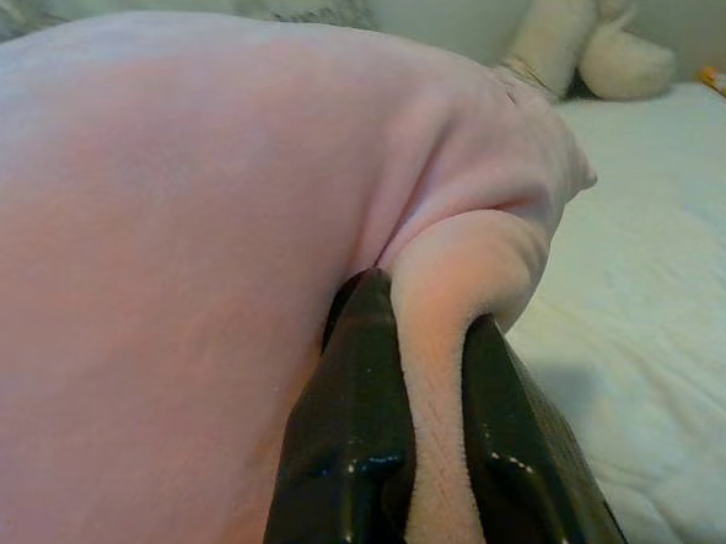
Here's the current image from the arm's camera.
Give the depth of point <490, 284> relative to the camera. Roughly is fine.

8 centimetres

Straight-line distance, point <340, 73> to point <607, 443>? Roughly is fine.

37 centimetres

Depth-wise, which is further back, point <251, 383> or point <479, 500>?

Point <251, 383>

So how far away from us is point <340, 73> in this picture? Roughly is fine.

11 centimetres

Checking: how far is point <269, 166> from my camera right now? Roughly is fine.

9 centimetres

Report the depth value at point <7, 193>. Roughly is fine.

8 centimetres

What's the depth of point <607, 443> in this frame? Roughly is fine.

38 centimetres

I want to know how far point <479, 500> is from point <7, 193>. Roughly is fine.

8 centimetres

